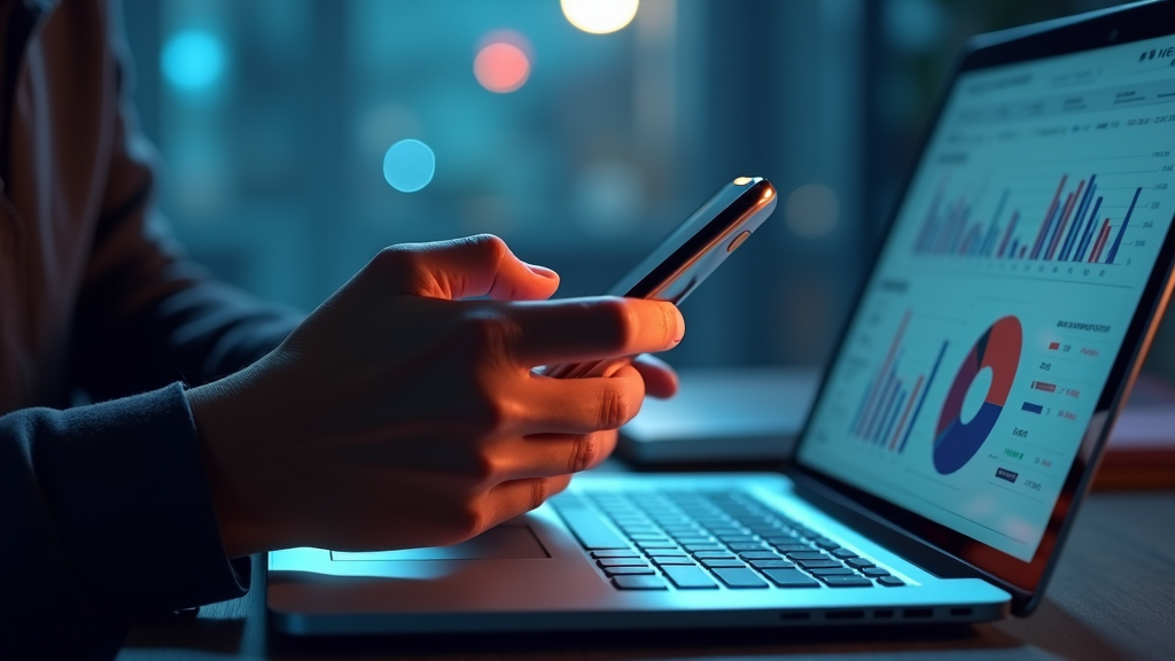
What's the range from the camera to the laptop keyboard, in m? ~0.665 m
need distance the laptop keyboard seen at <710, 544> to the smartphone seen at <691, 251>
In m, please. ~0.121 m
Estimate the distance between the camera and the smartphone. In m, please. ~0.637 m
